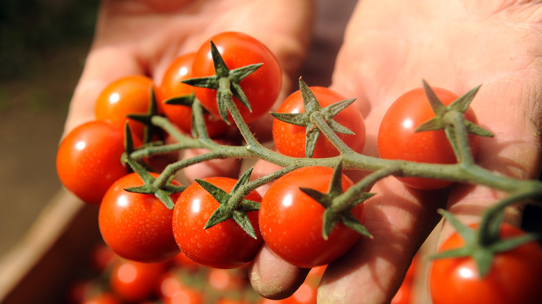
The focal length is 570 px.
[INFO] camera proximity the red cherry tomato seen at [304, 219] vs pixel [534, 124]: red cherry tomato seen at [304, 219]
[INFO] depth offset pixel [264, 92] relative to the green calyx seen at [481, 241] (cm): 7
[INFO] sensor-to-pixel [325, 113] distance (cm): 18
[INFO] depth at pixel [524, 1] (cm): 23
[INFO] the red cherry tomato seen at [304, 219]–the green calyx seen at [481, 241] distance (cm): 5
[INFO] est. distance pixel [524, 1] to pixel [534, 124] (cm): 6
